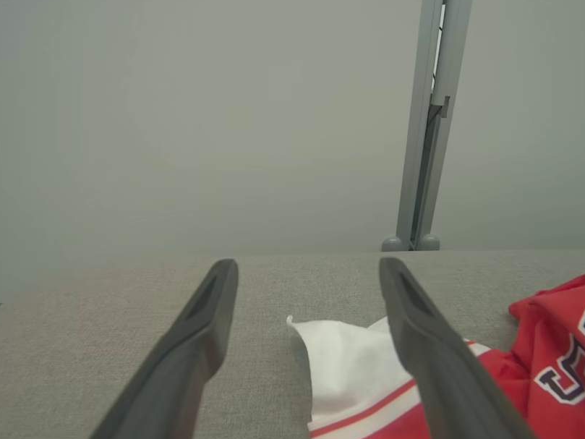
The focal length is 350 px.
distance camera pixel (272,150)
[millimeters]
I'd say 645 mm.
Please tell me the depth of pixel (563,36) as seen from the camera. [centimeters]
54 cm or so.
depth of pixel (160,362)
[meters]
About 0.07 m.
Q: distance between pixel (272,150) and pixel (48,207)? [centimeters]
My estimate is 47 cm.
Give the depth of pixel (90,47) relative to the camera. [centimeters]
About 59 cm from the camera.
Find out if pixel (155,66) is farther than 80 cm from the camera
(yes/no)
no
